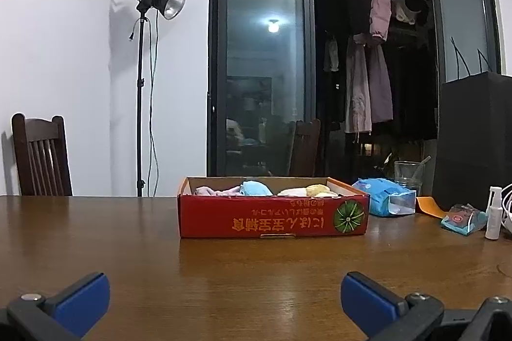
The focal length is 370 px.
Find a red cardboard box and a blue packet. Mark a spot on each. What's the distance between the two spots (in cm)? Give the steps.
Red cardboard box: at (226, 215), depth ≈ 58.1 cm
Blue packet: at (388, 198), depth ≈ 72.1 cm
Difference across the image ≈ 34.5 cm
Depth difference = 72.1 - 58.1 = 14.0 cm
Distance = sqrt(difference across the image^2 + depth difference^2) = sqrt(34.5^2 + 14.0^2) = 37.2 cm
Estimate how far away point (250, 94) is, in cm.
227.0
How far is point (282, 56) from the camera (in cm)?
223.4
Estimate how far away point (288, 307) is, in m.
0.356
